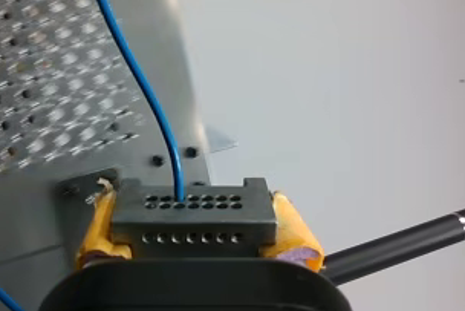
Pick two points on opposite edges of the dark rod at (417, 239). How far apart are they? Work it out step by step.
Actual size ~ 2.8 cm
Opposite edges: (413, 227), (423, 254)
Apparent size = sqrt((423 - 413)**2 + (254 - 227)**2) = 29 px
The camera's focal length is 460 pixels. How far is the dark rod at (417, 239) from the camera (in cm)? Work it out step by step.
Distance from the camera = focal length * actual size / apparent size = 460 * 2.8 / 29 = 44.4 cm
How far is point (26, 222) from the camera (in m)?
0.358
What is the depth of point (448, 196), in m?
0.478
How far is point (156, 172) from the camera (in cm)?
37.9
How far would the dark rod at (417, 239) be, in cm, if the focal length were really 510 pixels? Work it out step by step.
Distance from the camera = focal length * actual size / apparent size = 510 * 2.8 / 29 = 49.2 cm
